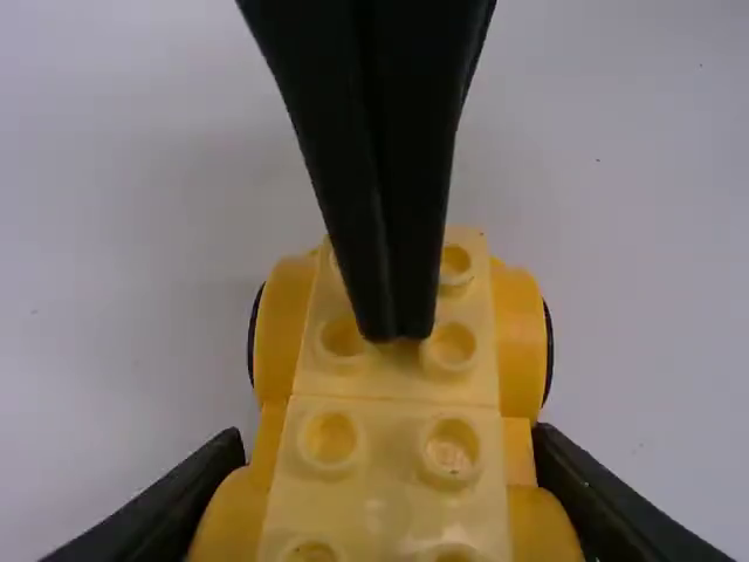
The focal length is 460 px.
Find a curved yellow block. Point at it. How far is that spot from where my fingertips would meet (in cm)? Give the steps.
Where the fingertips would meet: pixel (386, 451), depth ≈ 9.5 cm
Curved yellow block: pixel (519, 301), depth ≈ 8.9 cm
Forward = object depth - fingertip depth = 8.9 - 9.5 = -0.6 cm
Right of the fingertips ≈ 2.6 cm
Down from the fingertips ≈ -3.1 cm
Distance = sqrt(forward^2 + right^2 + down^2) = sqrt((-0.6)^2 + 2.6^2 + (-3.1)^2) = 4.1 cm
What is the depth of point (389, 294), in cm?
6.3
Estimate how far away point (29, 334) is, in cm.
12.1
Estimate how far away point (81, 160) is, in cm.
16.2
